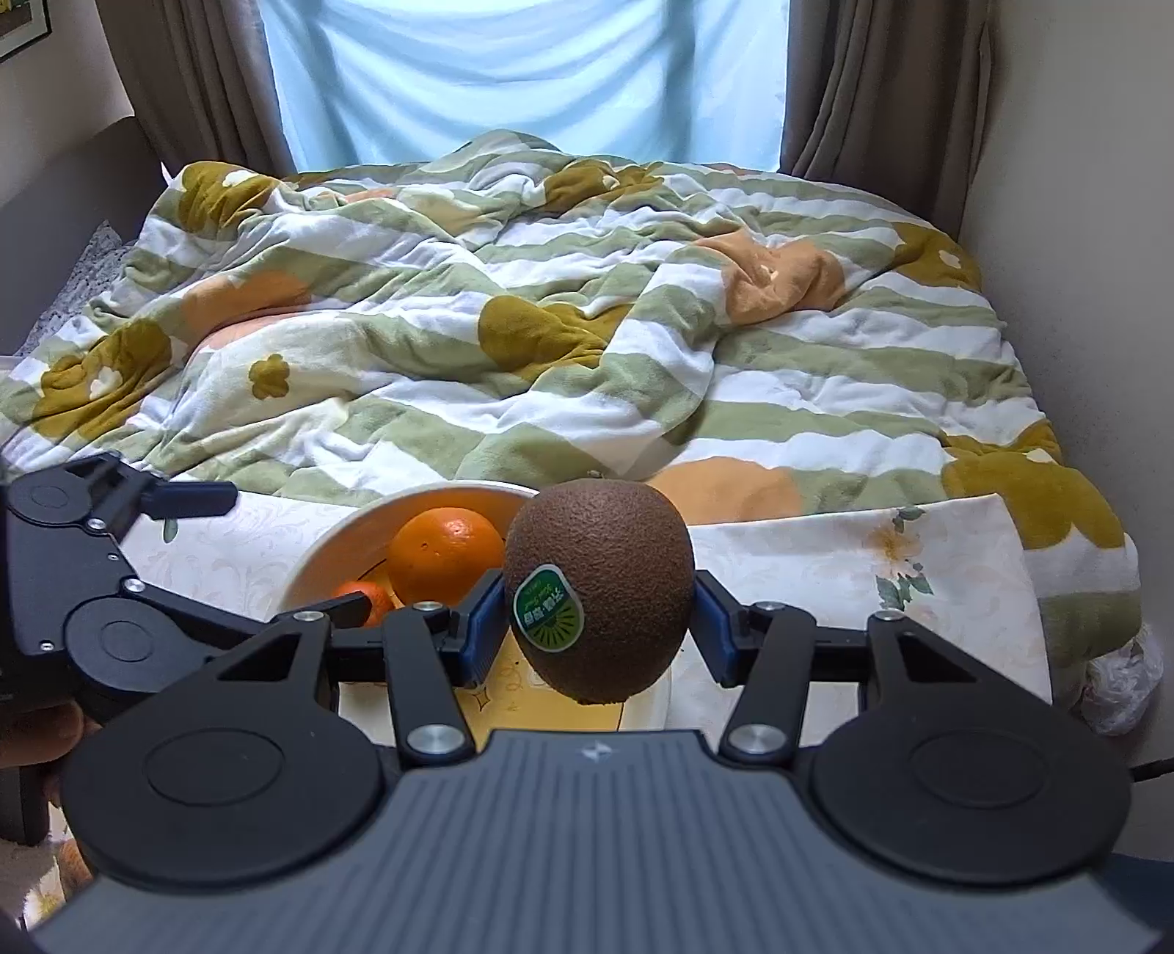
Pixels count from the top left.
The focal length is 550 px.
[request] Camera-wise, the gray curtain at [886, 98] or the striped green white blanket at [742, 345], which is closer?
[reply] The striped green white blanket.
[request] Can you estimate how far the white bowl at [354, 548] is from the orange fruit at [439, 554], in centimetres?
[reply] 7.1 cm.
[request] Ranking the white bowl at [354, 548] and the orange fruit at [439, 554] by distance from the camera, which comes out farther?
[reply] The white bowl.
